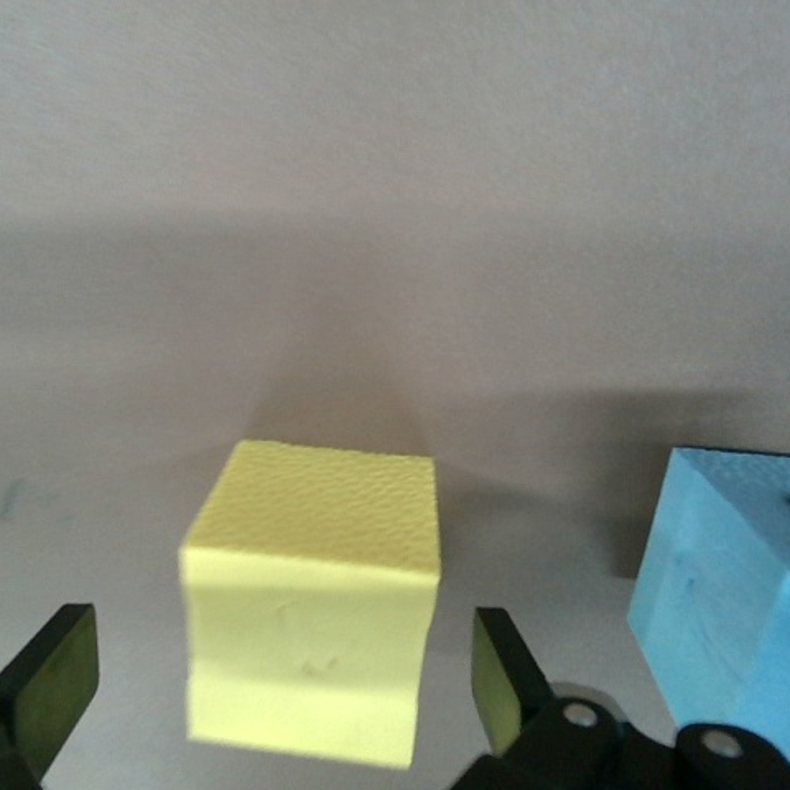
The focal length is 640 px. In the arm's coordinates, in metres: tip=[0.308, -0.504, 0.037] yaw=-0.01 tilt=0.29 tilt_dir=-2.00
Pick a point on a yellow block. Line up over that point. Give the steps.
Yellow block: at (311, 599)
Where the gripper would land: (284, 643)
Error right in the image ~ 0.009 m
Error up in the image ~ 0.021 m
Image right, in the arm's axes = (cos(yaw), sin(yaw)) = (cos(-0.01), sin(-0.01)) = (1.000, -0.010)
Image up, in the arm's axes = (-sin(yaw), cos(yaw)) = (0.010, 1.000)
Move = error right * image right + error up * image up = 0.009 * (1.000, -0.010) + 0.021 * (0.010, 1.000) = (0.009, 0.021) m
Goal = tip + move = (0.308, -0.504) + (0.009, 0.021) = (0.317, -0.483) m
Length of the move = sqrt(0.009**2 + 0.021**2) = 0.023 m
Lined up already (within 0.02 m)? 0.023 >= 0.02, so no
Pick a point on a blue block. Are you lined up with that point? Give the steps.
Blue block: at (748, 609)
Where the gripper would land: (284, 643)
Error right in the image ~ 0.103 m
Error up in the image ~ 0.025 m
Image right, in the arm's axes = (cos(yaw), sin(yaw)) = (cos(-0.01), sin(-0.01)) = (1.000, -0.010)
Image up, in the arm's axes = (-sin(yaw), cos(yaw)) = (0.010, 1.000)
Move = error right * image right + error up * image up = 0.103 * (1.000, -0.010) + 0.025 * (0.010, 1.000) = (0.103, 0.024) m
Goal = tip + move = (0.308, -0.504) + (0.103, 0.024) = (0.411, -0.480) m
Length of the move = sqrt(0.103**2 + 0.024**2) = 0.106 m
Lined up (within 0.02 m)? 0.106 >= 0.02, so no
